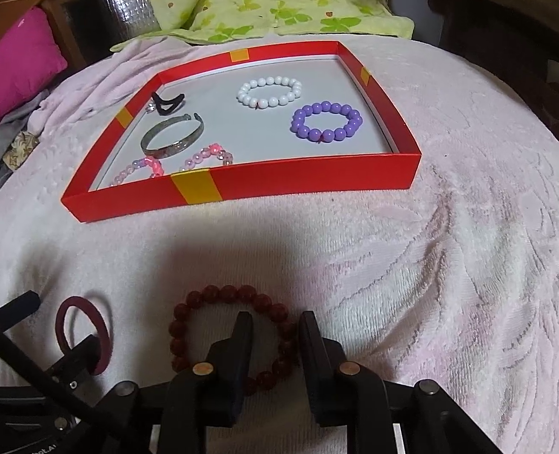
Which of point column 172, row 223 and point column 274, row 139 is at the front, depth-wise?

point column 172, row 223

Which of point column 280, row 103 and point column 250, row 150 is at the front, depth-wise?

point column 250, row 150

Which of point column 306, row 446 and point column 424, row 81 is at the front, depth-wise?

point column 306, row 446

